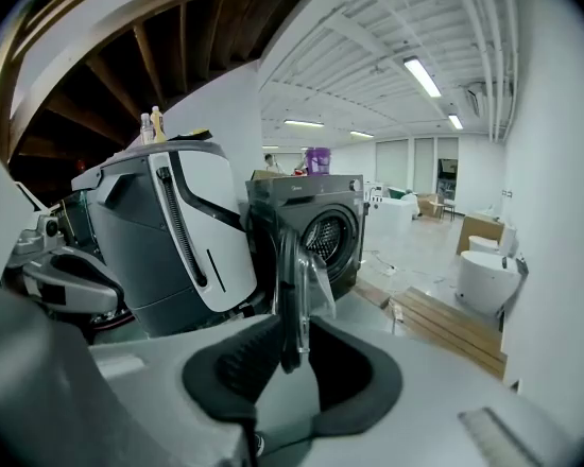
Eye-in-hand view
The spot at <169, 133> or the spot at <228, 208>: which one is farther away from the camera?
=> Measured from the camera, the farther of the spot at <169, 133> and the spot at <228, 208> is the spot at <169, 133>.
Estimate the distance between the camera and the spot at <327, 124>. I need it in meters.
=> The spot at <327, 124> has a depth from the camera of 4.39 metres.
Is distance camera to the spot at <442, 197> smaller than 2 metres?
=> no
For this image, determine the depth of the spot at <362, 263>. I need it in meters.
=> Along the camera's viewing axis, the spot at <362, 263> is 2.02 metres out.
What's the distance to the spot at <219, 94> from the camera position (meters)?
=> The spot at <219, 94> is at a depth of 1.45 metres.
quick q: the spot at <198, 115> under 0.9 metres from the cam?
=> no
